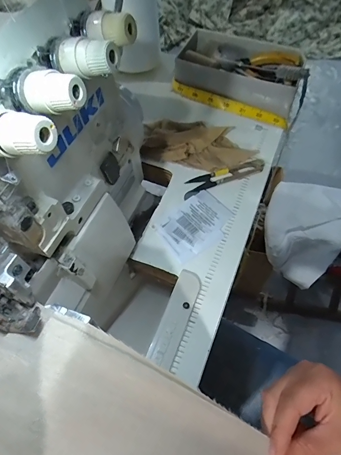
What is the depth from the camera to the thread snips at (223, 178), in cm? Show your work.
Opposite edges: (185, 193), (264, 164)
True size across the line of sight: about 10.6 cm
Size in the image = sqrt((264 - 185)^2 + (193 - 164)^2) = 84 px
Focal length: about 320 px
Distance from the camera = focal length * true size / size in the image = 320 * 10.6 / 84 = 40.4 cm
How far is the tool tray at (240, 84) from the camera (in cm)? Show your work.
Opposite edges: (180, 51), (296, 89)
True size across the line of sight: about 18.1 cm
Size in the image = sqrt((296 - 180)^2 + (89 - 51)^2) = 122 px
Distance from the camera = focal length * true size / size in the image = 320 * 18.1 / 122 = 47.5 cm
